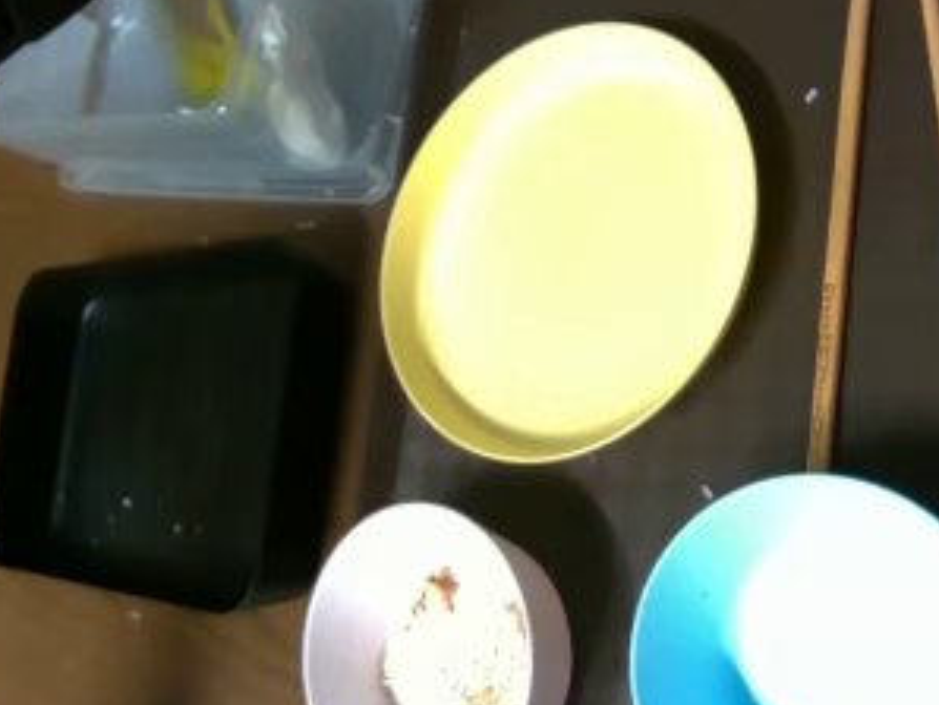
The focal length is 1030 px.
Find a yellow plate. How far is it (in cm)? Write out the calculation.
Position in the image: (568, 240)
Edges: (507, 459), (631, 26)
Span in pixels = √((631 − 507)² + (459 − 26)²) = 450 px
Real span ≈ 18.3 cm
Distance = focal length × real span ÷ span in pixels = 1030 × 18.3 ÷ 450 = 41.9 cm
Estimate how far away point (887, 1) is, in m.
0.366
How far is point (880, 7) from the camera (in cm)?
36.7
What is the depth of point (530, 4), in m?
0.469
